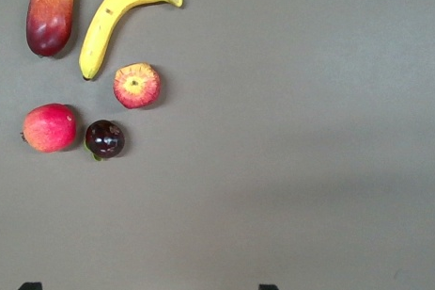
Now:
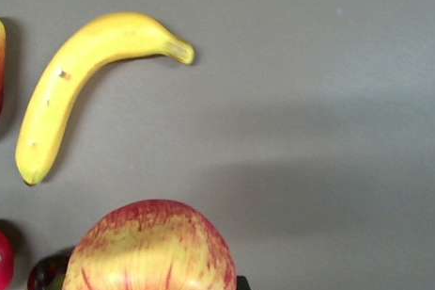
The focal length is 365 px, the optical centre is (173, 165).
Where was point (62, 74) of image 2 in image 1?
[107, 11]
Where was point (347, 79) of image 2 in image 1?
[273, 16]
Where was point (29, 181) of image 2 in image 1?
[86, 76]
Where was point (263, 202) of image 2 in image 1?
[224, 92]
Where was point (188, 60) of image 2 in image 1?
[179, 4]
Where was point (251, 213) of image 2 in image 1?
[217, 98]
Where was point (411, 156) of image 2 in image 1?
[311, 63]
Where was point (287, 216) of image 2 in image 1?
[238, 100]
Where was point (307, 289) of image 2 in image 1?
[251, 146]
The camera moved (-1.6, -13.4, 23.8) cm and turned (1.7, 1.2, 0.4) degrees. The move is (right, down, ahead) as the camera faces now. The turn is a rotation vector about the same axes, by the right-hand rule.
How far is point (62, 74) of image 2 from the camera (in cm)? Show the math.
Match in image 1: (107, 11)
Lens distortion: small
Corrected for the turn = (107, 11) rotated by (-1.7, -1.2, -0.4) degrees = (99, 24)
Disparity in y = 24 − 74 = -50 px
Pixels from centre = 24 − 165 = -141 px
Depth = (focal length × move down − pixels from centre × move ahead) ÷ disparity = (365 × (-13.4) − (-141) × 23.8) ÷ (-50) = (-4891 − (-3355.8)) ÷ (-50) = -1535.2 ÷ (-50) = 30.7 cm
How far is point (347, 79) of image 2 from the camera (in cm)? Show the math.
Match in image 1: (273, 16)
Lens distortion: small
Corrected for the turn = (273, 16) rotated by (-1.7, -1.2, -0.4) degrees = (263, 29)
Disparity in x = 263 − 347 = -84 px
Pixels from centre = 263 − 173 = 90 px
Depth = (focal length × move right − pixels from centre × move ahead) ÷ disparity = (365 × (-1.6) − 90 × 23.8) ÷ (-84) = (-584 − 2142) ÷ (-84) = -2726 ÷ (-84) = 32.5 cm
